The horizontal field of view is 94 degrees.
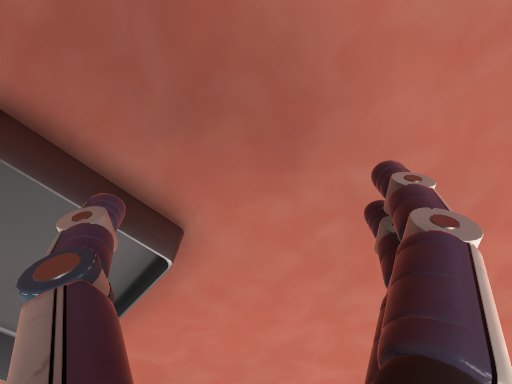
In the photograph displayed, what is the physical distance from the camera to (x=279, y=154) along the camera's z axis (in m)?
0.199

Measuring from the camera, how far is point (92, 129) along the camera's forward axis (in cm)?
18.5

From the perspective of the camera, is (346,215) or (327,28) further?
(346,215)

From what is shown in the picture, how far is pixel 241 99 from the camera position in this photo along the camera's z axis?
17.9 cm

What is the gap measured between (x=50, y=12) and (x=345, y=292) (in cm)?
35.1

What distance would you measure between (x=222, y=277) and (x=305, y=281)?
0.302 feet

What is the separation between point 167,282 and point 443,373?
0.266 meters

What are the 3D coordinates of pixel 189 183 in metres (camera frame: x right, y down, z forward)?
(-0.058, -0.007, 0.208)

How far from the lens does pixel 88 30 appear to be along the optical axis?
0.157m

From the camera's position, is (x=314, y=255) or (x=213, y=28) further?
(x=314, y=255)

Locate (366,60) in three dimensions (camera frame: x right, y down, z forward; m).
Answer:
(0.079, -0.094, 0.170)

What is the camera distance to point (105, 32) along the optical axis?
158mm

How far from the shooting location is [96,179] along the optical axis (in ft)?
0.629

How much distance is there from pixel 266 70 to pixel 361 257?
0.205m

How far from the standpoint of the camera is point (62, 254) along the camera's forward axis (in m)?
0.078

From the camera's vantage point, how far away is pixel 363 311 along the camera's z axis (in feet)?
0.954

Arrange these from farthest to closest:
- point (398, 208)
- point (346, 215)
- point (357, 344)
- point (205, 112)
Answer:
point (357, 344) > point (346, 215) > point (205, 112) > point (398, 208)

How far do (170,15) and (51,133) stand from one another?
12.8 cm

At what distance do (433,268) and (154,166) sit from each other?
19.7 cm

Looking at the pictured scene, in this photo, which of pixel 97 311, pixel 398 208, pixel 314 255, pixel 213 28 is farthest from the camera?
pixel 314 255

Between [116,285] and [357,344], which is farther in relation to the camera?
[357,344]

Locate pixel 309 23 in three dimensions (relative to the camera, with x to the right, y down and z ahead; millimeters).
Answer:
(36, -112, 159)

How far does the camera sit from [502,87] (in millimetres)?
181
